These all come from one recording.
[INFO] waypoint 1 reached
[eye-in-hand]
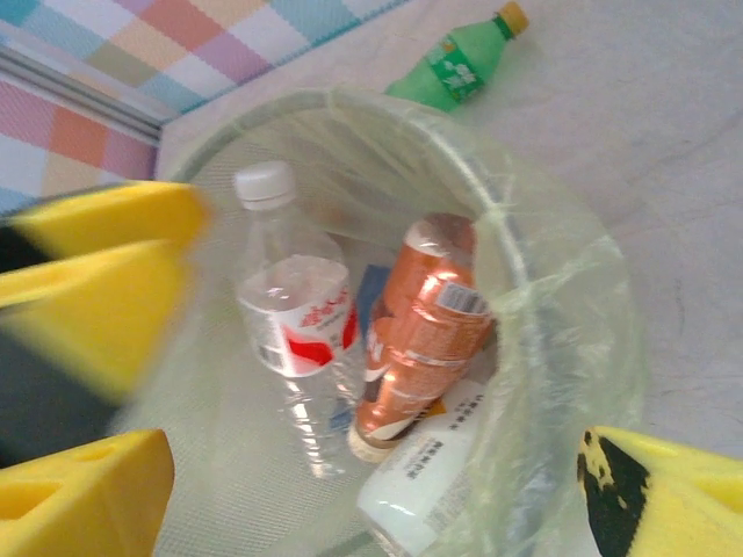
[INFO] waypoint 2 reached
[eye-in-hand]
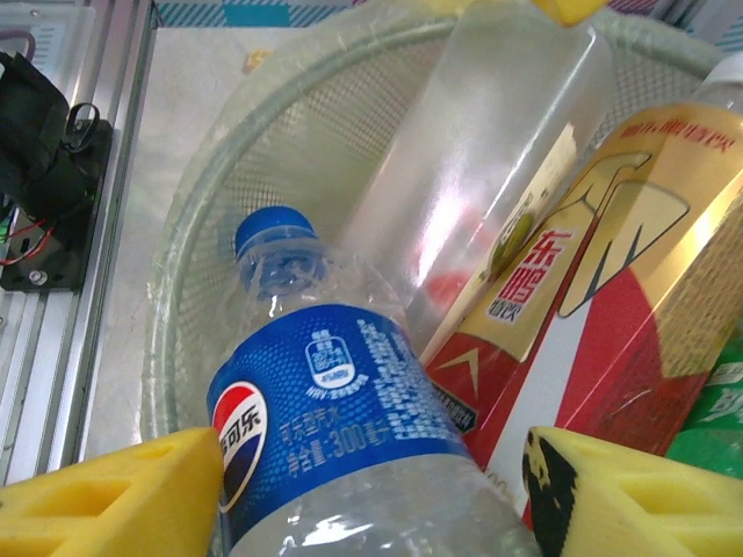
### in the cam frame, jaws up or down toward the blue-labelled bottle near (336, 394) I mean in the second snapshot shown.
up

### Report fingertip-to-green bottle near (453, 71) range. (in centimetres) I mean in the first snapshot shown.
roughly 42.9 cm

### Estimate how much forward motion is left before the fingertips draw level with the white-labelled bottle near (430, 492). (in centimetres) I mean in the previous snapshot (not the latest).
roughly 9.1 cm

